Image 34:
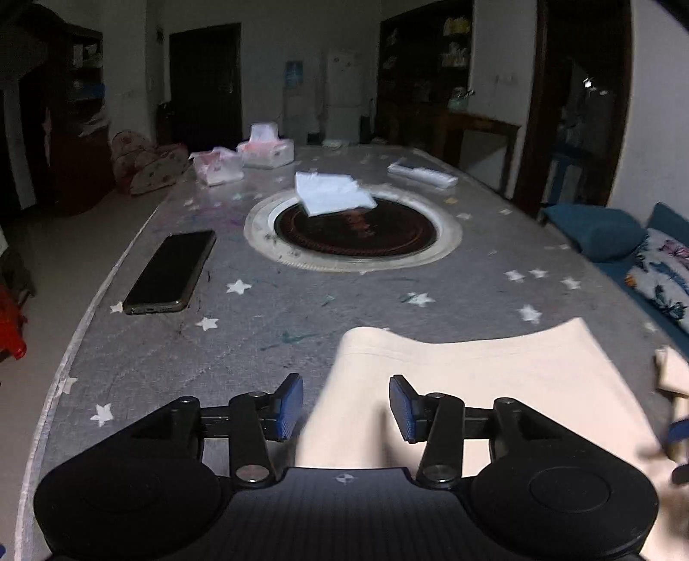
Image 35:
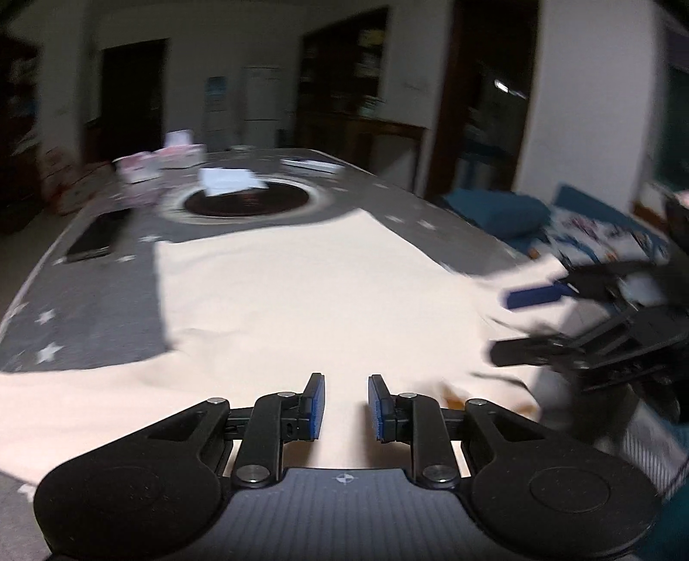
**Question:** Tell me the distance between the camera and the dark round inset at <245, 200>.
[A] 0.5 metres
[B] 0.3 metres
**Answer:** [A] 0.5 metres

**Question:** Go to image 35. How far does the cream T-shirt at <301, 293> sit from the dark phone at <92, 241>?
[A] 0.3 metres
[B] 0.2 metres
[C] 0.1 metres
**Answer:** [A] 0.3 metres

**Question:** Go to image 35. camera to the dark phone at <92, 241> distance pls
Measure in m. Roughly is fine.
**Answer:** 0.3 metres

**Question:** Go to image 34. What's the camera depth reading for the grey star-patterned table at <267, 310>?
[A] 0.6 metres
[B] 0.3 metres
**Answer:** [B] 0.3 metres

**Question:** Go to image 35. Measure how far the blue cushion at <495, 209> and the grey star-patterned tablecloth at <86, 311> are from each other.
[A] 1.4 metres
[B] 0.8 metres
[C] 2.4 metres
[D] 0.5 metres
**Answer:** [A] 1.4 metres

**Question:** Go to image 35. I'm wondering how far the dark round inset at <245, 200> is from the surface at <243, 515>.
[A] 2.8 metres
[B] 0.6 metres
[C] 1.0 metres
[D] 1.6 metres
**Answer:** [B] 0.6 metres

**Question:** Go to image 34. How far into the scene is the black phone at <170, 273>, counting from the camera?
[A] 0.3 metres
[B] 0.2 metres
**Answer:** [A] 0.3 metres

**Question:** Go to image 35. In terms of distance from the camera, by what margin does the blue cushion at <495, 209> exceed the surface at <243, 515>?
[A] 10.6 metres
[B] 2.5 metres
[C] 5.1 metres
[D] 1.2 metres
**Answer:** [D] 1.2 metres

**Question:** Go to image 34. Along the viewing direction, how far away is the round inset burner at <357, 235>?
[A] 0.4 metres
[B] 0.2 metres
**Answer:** [A] 0.4 metres

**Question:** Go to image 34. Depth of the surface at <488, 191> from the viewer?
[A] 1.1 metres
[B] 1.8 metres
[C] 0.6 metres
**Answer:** [C] 0.6 metres

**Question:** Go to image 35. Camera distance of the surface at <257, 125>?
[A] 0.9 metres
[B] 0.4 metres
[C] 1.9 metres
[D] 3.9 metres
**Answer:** [D] 3.9 metres

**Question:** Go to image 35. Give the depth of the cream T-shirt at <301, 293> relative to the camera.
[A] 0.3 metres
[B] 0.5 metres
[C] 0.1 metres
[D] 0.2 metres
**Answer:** [A] 0.3 metres

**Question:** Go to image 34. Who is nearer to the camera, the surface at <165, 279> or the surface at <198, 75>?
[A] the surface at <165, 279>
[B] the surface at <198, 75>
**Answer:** [A] the surface at <165, 279>

